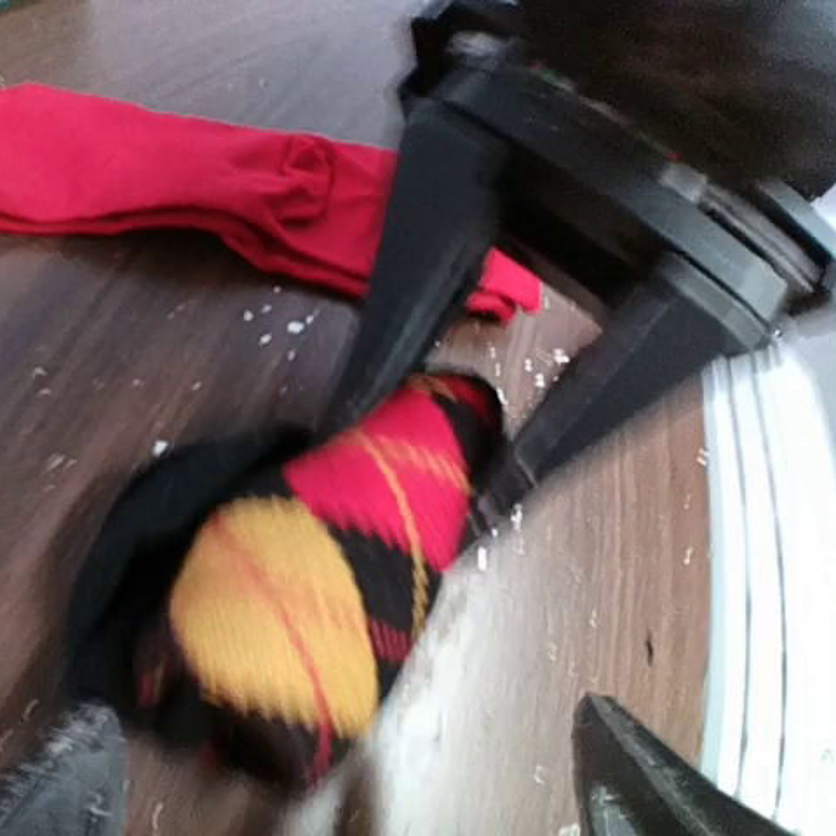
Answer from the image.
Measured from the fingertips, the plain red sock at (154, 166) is 19 cm away.
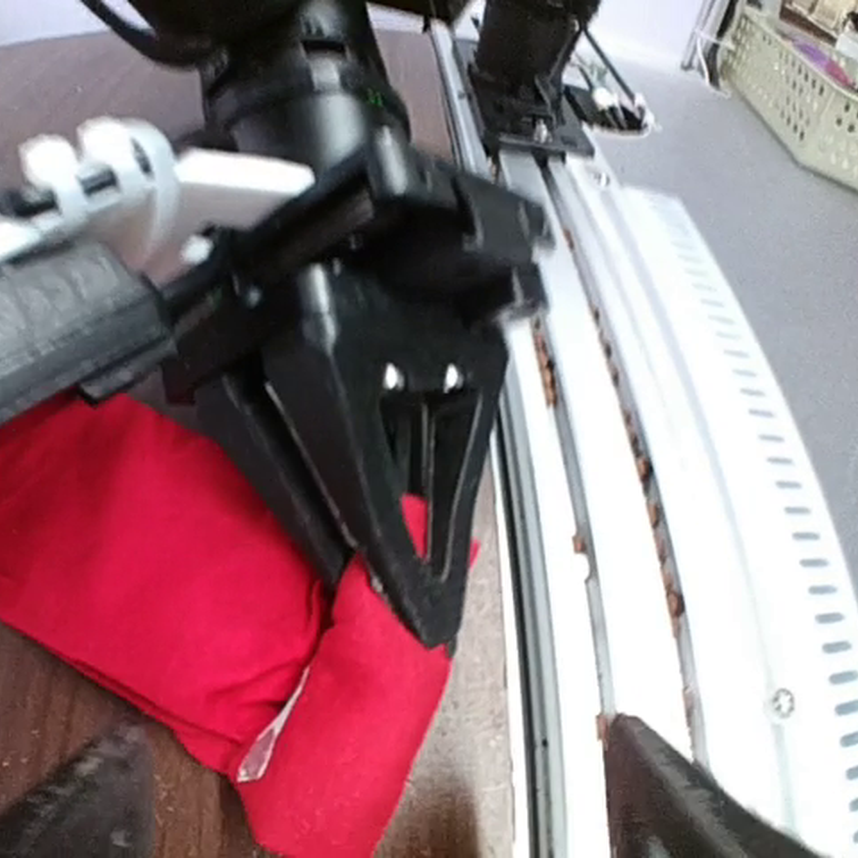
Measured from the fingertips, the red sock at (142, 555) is 9 cm away.
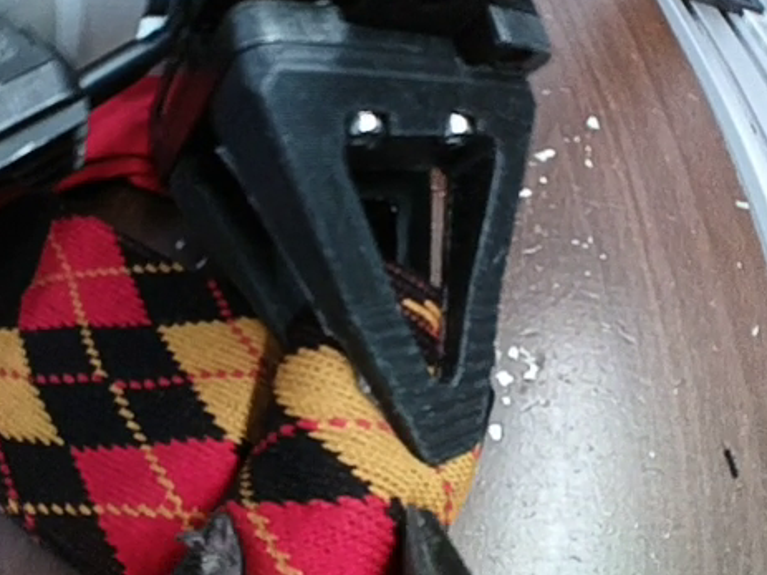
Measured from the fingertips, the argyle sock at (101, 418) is 5 cm away.
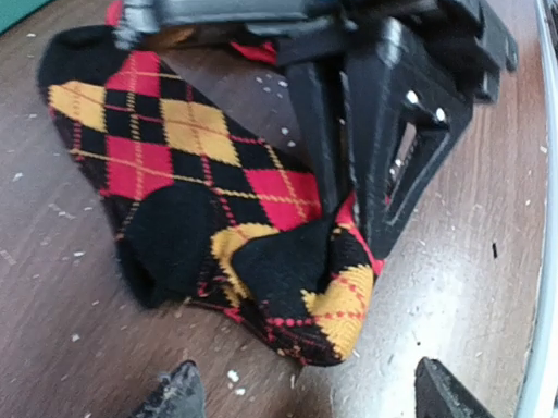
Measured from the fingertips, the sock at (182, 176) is 11 cm away.
